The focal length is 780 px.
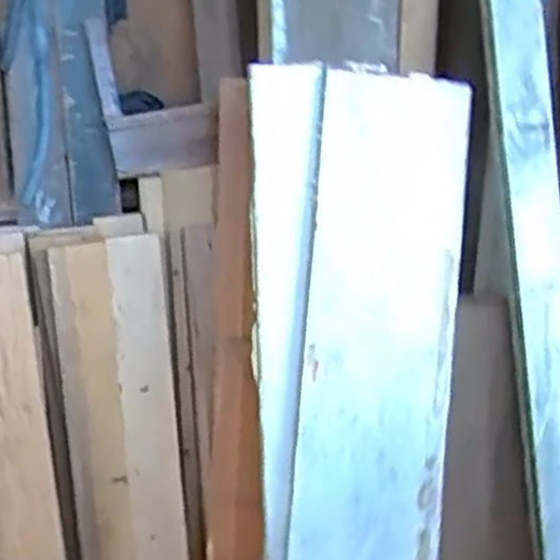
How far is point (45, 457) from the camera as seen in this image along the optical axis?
135.4cm

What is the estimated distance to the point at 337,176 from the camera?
130.0 centimetres

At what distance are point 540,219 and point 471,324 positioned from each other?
10.15 inches

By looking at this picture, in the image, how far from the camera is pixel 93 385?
1.410 meters

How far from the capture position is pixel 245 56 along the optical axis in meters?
1.380

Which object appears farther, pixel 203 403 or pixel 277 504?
pixel 203 403

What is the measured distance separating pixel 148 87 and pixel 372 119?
1.599 ft

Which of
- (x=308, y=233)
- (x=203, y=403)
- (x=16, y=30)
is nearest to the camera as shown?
(x=308, y=233)

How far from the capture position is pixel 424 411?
1382mm

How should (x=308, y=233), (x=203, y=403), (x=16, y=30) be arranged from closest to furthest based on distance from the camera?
(x=308, y=233)
(x=16, y=30)
(x=203, y=403)

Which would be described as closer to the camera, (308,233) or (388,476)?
(308,233)

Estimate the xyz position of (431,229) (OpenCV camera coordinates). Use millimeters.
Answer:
(249, -83, 1297)

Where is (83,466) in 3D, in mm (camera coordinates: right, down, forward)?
(-363, 344, 1450)

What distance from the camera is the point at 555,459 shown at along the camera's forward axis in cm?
149.2

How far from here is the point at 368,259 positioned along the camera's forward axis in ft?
4.346

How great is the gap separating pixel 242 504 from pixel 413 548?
0.340 m

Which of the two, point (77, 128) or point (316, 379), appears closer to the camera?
point (316, 379)

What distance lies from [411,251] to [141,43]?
65.7cm

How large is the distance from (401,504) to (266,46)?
813 mm

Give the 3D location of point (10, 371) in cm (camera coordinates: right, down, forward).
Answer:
(-45.8, 15.4, 132.5)

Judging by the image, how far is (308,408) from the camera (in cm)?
127.9

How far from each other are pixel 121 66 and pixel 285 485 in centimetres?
84.2

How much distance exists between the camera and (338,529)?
1.351 metres
